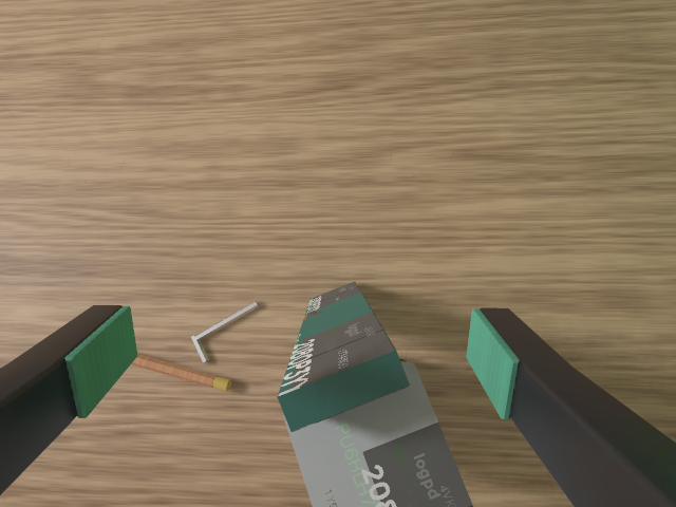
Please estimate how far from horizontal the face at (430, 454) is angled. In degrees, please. 0
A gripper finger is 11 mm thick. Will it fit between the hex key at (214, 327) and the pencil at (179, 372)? No.
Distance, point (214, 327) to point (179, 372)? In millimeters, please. 45
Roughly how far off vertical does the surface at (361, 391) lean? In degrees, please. 74
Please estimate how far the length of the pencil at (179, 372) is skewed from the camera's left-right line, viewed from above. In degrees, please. 14
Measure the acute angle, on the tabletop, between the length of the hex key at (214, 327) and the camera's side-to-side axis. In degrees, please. 30
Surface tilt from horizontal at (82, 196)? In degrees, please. 0
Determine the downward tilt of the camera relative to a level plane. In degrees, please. 76
